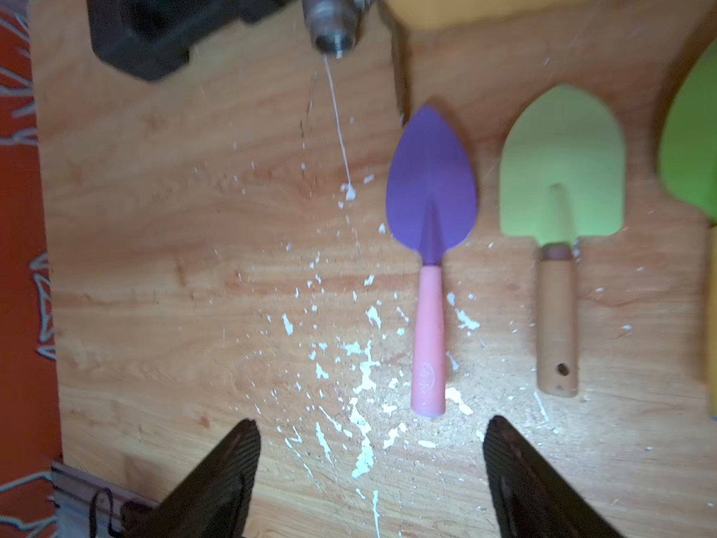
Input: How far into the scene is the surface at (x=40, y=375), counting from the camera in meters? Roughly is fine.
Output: The depth at the surface at (x=40, y=375) is 0.54 m.
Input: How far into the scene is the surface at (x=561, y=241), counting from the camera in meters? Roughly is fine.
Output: The depth at the surface at (x=561, y=241) is 0.20 m.
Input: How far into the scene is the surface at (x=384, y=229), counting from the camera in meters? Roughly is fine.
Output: The depth at the surface at (x=384, y=229) is 0.26 m.
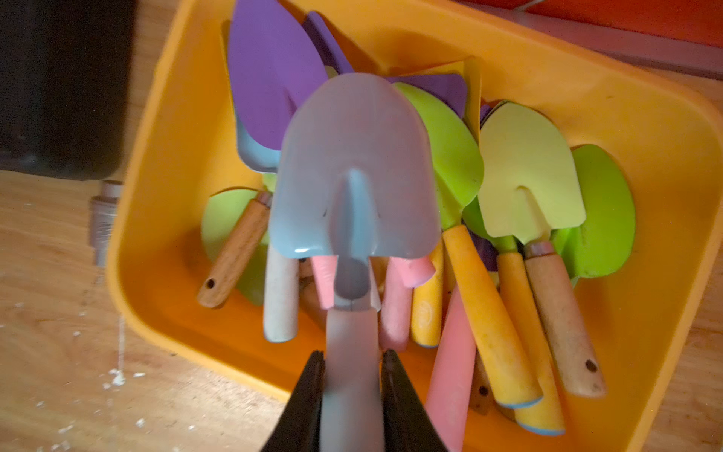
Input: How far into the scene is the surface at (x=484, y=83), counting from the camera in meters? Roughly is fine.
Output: The depth at the surface at (x=484, y=83) is 0.19 m.
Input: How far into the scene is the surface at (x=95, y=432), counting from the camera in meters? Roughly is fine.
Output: The depth at the surface at (x=95, y=432) is 0.24 m.
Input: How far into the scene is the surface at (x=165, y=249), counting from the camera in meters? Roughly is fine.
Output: The depth at the surface at (x=165, y=249) is 0.20 m.
